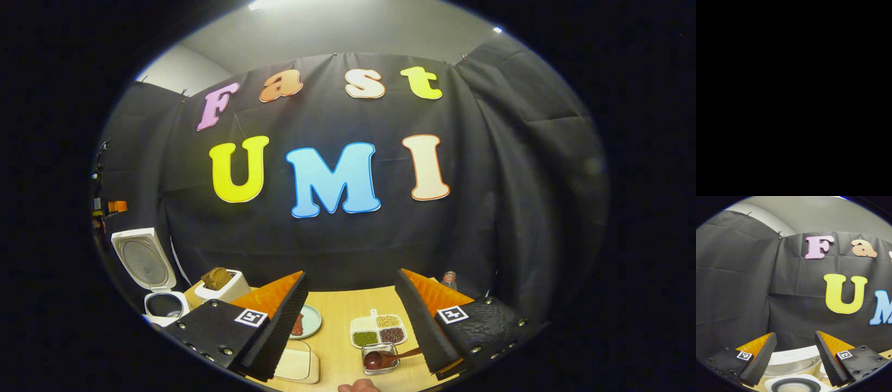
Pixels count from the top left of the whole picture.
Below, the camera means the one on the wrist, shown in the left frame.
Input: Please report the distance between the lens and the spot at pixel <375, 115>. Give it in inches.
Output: 26.2 in.
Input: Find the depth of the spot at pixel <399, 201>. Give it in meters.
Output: 0.665 m.
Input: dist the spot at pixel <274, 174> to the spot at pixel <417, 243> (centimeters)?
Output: 66.9 cm.
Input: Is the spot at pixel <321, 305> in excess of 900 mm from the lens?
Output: No.
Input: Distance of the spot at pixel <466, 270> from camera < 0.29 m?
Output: No.
